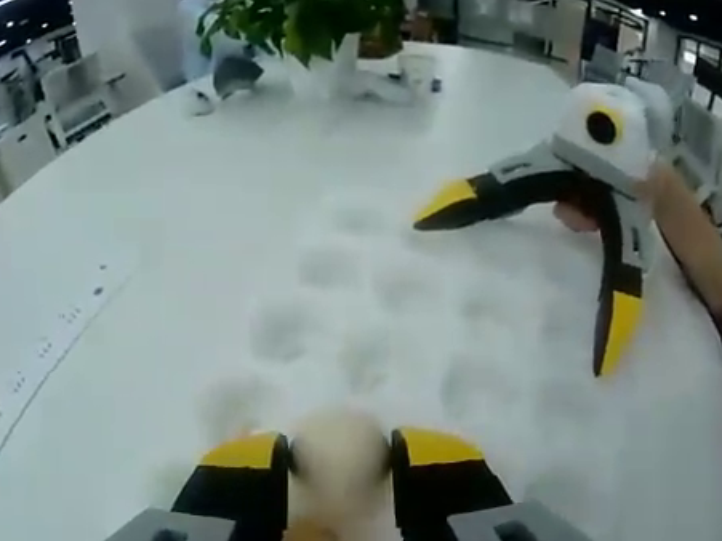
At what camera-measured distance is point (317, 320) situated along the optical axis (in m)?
0.184

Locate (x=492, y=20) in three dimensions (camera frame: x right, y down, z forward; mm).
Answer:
(2318, -4189, 4246)

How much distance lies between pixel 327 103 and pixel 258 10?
217 millimetres

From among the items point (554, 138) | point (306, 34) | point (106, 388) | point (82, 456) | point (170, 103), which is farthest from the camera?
point (170, 103)

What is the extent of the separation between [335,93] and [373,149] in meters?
0.236

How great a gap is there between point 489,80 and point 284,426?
90.9 centimetres

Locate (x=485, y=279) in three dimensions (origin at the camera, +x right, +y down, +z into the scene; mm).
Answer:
(80, 5, 206)

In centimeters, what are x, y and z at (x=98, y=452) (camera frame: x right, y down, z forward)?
(-15.8, 11.2, 13.8)

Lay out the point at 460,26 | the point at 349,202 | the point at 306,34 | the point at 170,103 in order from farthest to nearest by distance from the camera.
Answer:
the point at 460,26 → the point at 170,103 → the point at 306,34 → the point at 349,202

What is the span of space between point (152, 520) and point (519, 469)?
0.469 feet

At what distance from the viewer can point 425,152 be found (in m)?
0.394

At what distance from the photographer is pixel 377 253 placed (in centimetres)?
22.3

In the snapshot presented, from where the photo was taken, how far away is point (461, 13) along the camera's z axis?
4327 mm

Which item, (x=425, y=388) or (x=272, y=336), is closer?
(x=425, y=388)

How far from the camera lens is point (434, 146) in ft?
1.341

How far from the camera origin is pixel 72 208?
1.125ft

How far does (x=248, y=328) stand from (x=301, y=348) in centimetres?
3.3

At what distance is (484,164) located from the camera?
0.376 meters

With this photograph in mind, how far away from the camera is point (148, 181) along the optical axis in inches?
14.62

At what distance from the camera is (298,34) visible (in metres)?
0.415

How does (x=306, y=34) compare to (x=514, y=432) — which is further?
(x=306, y=34)

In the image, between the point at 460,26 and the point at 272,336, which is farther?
the point at 460,26

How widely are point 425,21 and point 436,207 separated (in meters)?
5.925
